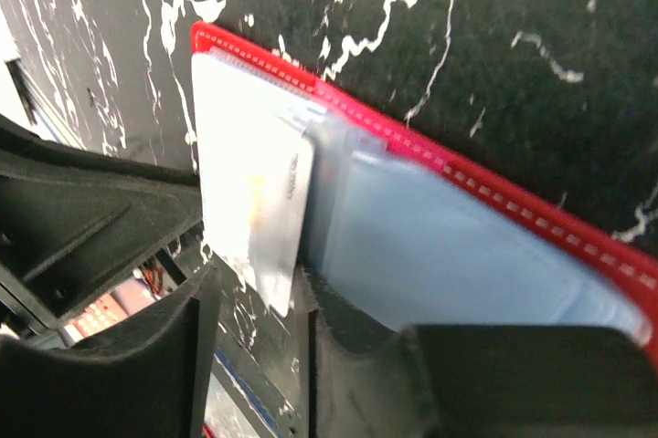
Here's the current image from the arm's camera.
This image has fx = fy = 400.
- So, the red cover at pixel (627,265) or the wallet at pixel (430,241), which would you say is closer to the gripper's fingertips?
= wallet
- The white credit card at pixel (255,152) is fixed in place; which horizontal direction should the wallet at pixel (430,241) be shifted to reach it?
= left
- What depth direction, closer to the camera or farther from it, takes the white credit card at pixel (255,152) to the red cover at pixel (627,265)?
= closer
